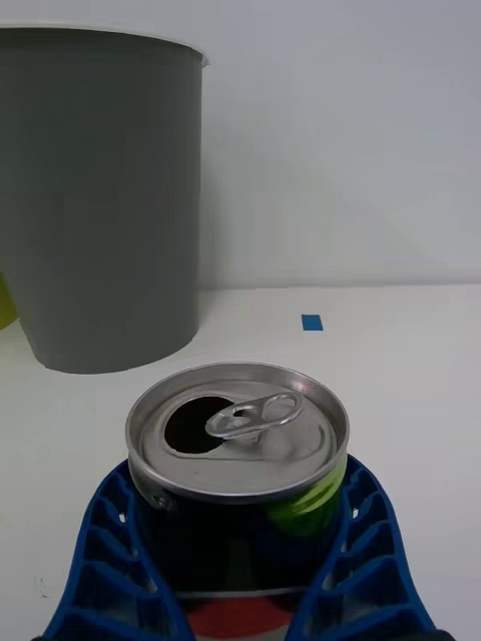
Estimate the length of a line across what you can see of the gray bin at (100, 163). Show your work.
True span ≈ 22.6 cm
Opposite edges: (101, 32), (101, 372)
Span in the image = 372 - 32 = 340 px
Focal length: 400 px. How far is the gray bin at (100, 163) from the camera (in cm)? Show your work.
Distance from the camera = focal length · true span / span in the image = 400 · 22.6 / 340 = 26.6 cm
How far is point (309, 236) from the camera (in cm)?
45.9
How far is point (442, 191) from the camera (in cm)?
43.2
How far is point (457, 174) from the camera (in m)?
0.424
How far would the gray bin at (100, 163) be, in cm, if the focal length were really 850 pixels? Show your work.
Distance from the camera = focal length · true span / span in the image = 850 · 22.6 / 340 = 56.5 cm
